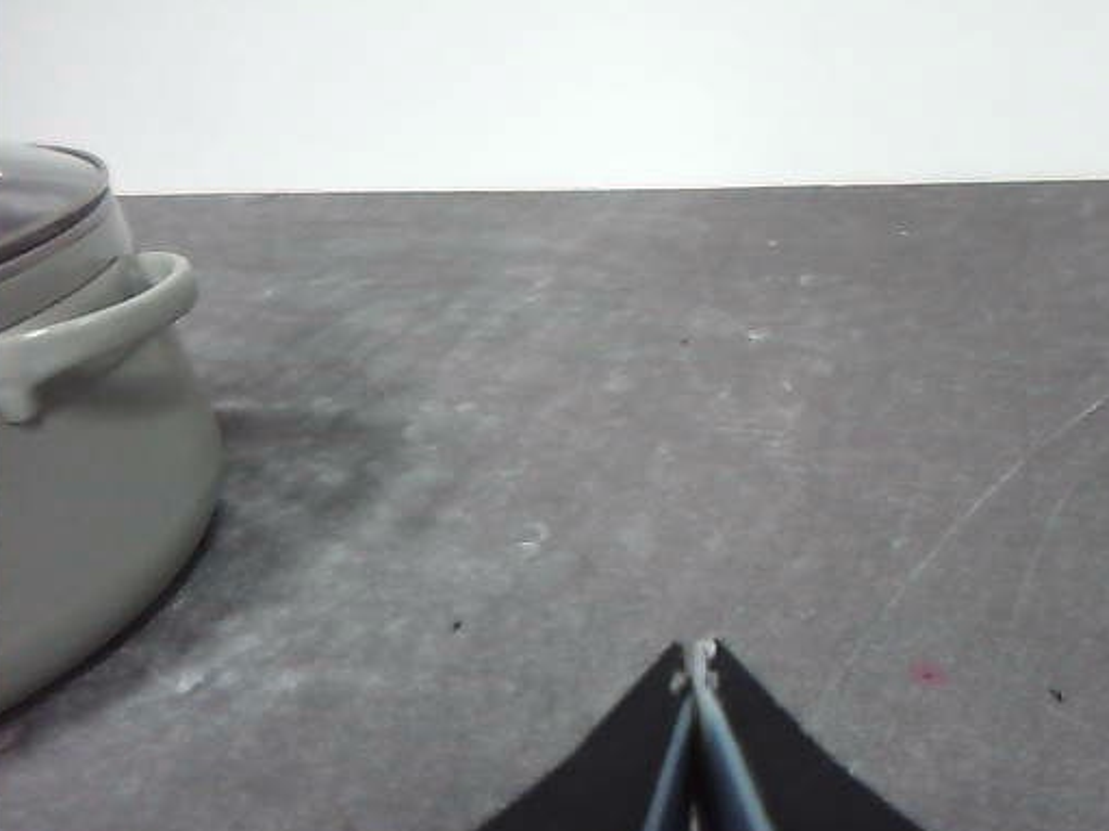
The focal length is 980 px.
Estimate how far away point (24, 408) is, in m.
0.274
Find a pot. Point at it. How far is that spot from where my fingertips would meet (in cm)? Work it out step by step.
Where the fingertips would meet: pixel (695, 667), depth ≈ 13.4 cm
Pot: pixel (85, 461), depth ≈ 30.1 cm
Forward = object depth − fingertip depth = 30.1 − 13.4 = 16.7 cm
Right of the fingertips ≈ -18.7 cm
Down from the fingertips ≈ -3.1 cm
Distance = √(forward² + right² + down²) = √(16.7² + (-18.7)² + (-3.1)²) = 25.3 cm
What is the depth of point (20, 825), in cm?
27.8
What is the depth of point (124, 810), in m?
0.281
